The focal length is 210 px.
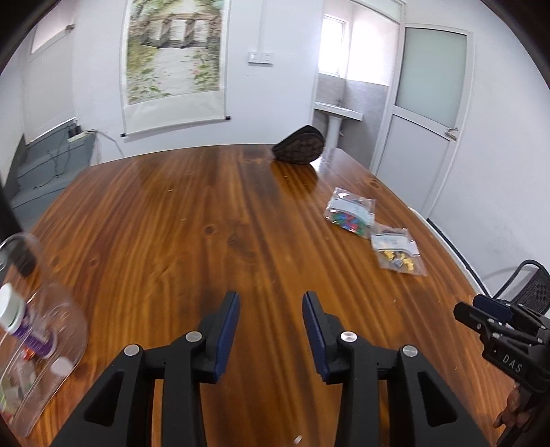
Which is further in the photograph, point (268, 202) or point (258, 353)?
point (268, 202)

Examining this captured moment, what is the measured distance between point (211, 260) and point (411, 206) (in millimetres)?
1835

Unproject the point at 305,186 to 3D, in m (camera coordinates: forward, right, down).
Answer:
(0.451, 0.076, -0.117)

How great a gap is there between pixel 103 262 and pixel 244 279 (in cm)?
22.5

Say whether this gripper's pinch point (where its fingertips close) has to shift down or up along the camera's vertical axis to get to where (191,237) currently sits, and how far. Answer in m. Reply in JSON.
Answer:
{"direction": "up", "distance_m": 0.038}

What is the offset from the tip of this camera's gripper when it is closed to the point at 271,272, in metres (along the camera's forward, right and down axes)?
(0.141, 0.001, 0.007)

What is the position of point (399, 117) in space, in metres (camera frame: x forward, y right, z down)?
(1.387, 1.150, -1.093)

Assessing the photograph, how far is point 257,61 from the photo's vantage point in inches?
41.57

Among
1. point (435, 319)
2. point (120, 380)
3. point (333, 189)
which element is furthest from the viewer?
point (333, 189)

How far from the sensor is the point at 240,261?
0.282 metres

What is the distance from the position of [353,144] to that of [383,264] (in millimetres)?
2354

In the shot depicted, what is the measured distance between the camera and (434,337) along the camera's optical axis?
199mm

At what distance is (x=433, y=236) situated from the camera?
36.9 centimetres

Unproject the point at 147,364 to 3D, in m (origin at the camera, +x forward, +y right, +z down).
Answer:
(0.061, -0.048, 0.048)

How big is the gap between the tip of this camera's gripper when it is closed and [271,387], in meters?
0.111

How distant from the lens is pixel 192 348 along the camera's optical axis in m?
0.068

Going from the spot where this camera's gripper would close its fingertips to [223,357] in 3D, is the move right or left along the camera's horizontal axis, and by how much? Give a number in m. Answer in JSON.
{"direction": "left", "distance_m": 0.018}

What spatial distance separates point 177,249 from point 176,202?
5.20 inches

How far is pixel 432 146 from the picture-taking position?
3.812ft

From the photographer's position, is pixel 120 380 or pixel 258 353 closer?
pixel 120 380

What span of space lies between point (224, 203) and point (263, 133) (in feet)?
4.250

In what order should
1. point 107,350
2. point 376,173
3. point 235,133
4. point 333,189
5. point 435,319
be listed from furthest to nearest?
point 376,173
point 235,133
point 333,189
point 435,319
point 107,350

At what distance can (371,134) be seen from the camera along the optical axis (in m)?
1.842

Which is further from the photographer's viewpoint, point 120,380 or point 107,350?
point 107,350

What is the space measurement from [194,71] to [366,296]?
5.039 feet

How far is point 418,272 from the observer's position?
0.893 ft

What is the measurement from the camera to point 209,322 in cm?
8.8
